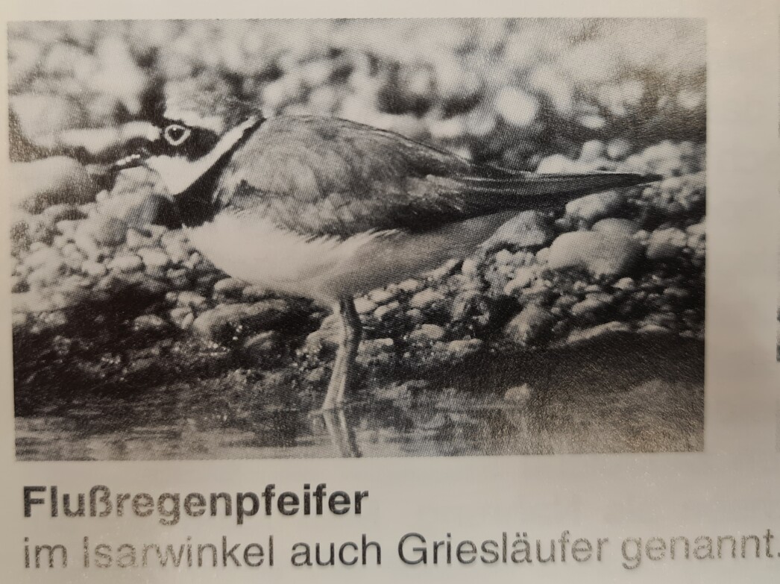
Roughly how long would you say the black and white photograph @ <356, 236> is in mm?
It's about 89 mm long.

Estimate depth: the black and white photograph @ <356, 236>. (Unit: mm)
134 mm.

